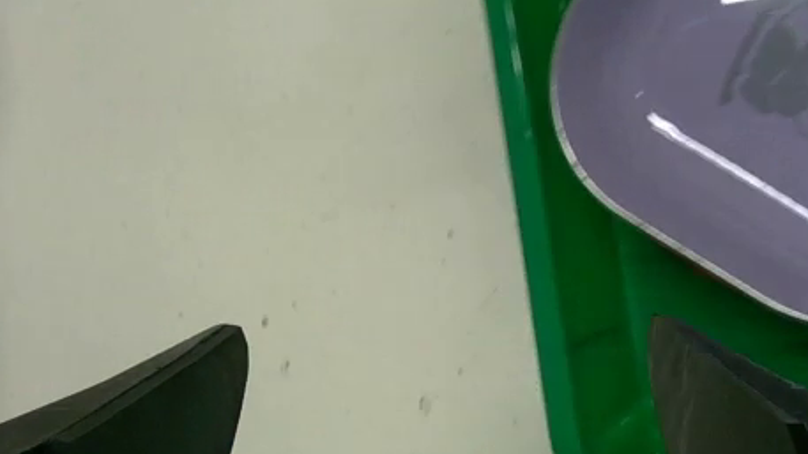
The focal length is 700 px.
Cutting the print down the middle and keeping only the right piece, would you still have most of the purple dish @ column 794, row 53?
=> yes
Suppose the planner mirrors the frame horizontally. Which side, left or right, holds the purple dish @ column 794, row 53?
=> left
